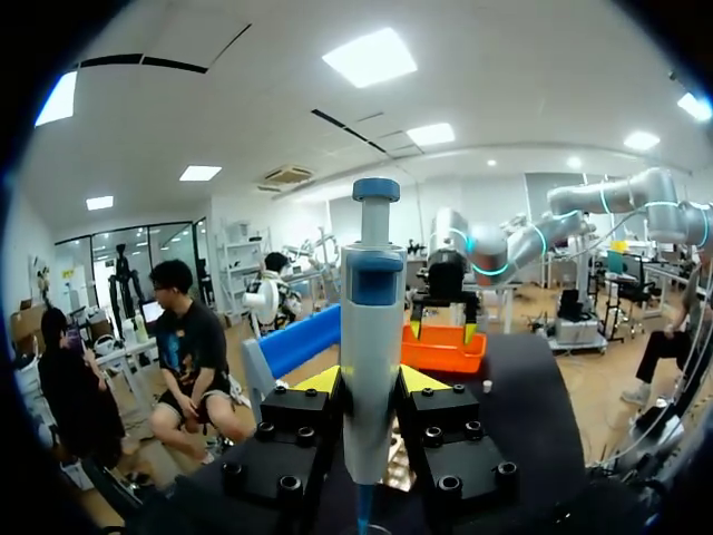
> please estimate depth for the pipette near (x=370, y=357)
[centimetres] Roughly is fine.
about 9 centimetres
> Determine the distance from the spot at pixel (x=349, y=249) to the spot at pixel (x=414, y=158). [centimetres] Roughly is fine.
about 419 centimetres
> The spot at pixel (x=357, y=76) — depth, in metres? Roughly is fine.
about 1.43 metres
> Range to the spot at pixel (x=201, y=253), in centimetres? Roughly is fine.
about 462 centimetres
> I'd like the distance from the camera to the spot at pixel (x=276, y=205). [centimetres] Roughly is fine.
about 530 centimetres
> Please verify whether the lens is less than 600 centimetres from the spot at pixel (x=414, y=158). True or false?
true
